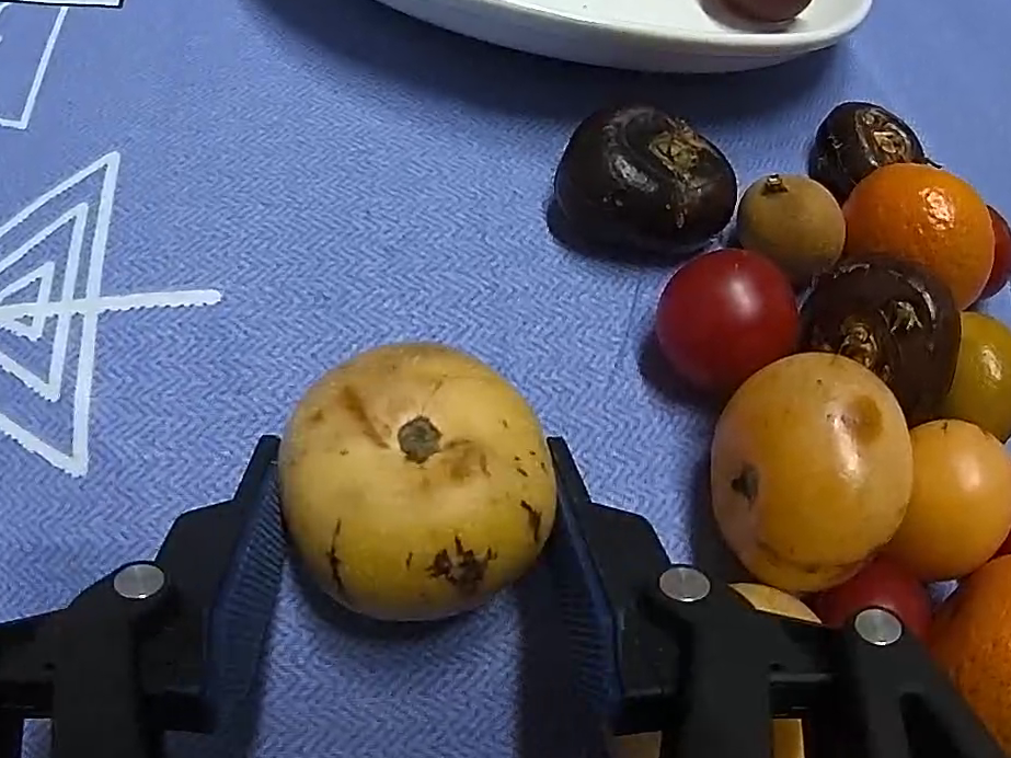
How about the yellow fruit at [414, 466], does it exceed 2 cm across? Answer in JSON.

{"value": true}

distance camera the yellow fruit at [414, 466]
(in centimeters) Answer in JSON.

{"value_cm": 9.2}

Which is nearest the camera out of the dark brown wrinkled fruit at [877, 312] and the blue patterned cloth? Answer in JSON.

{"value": "dark brown wrinkled fruit"}

what is distance between the yellow fruit at [414, 466] and the blue patterned cloth at [31, 184]
(in centimeters) Answer in JSON.

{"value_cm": 13.5}

